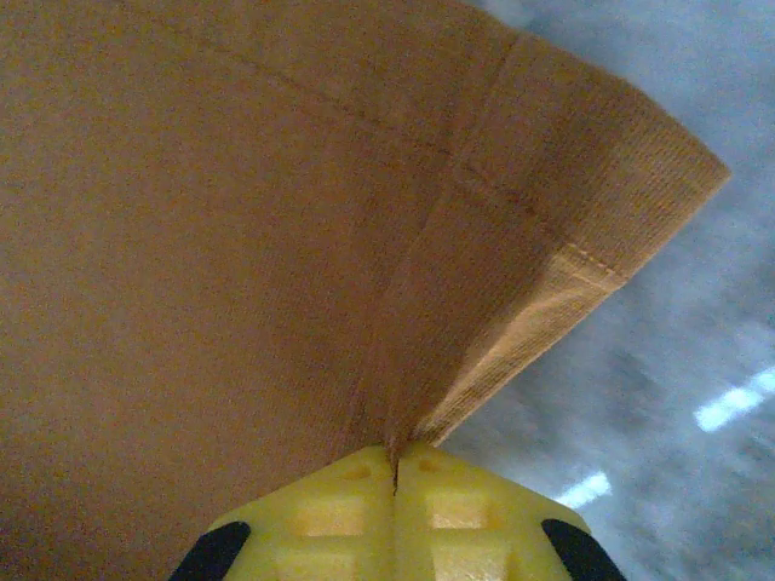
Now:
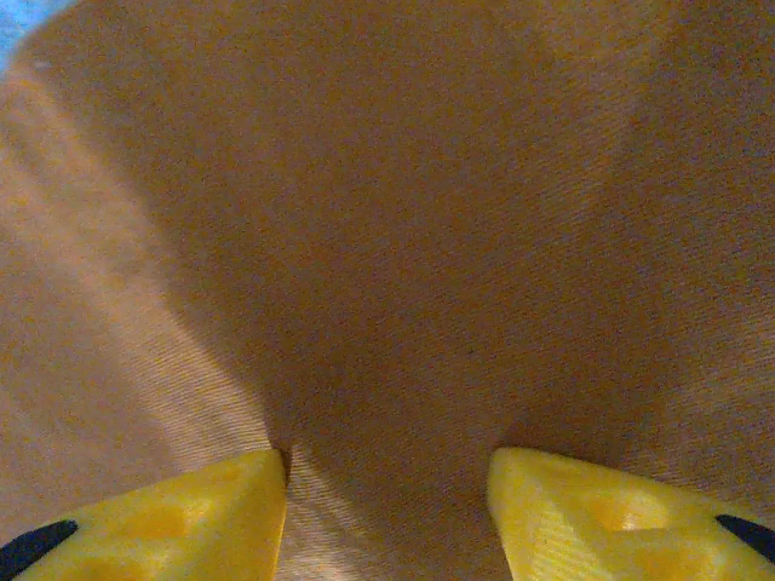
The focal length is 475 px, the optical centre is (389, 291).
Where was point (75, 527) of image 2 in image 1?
on the gripper
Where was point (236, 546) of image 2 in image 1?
on the gripper
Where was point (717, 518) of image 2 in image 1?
on the gripper
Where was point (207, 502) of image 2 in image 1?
on the gripper
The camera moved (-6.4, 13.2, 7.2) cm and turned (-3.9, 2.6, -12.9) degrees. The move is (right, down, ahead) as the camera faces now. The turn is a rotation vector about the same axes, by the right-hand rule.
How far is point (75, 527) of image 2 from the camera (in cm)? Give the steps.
In image 1: it moves with the camera, so can't triangulate
Estimated depth ≈ 6.3 cm
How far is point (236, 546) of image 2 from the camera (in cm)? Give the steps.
In image 1: it moves with the camera, so can't triangulate
Estimated depth ≈ 6.6 cm
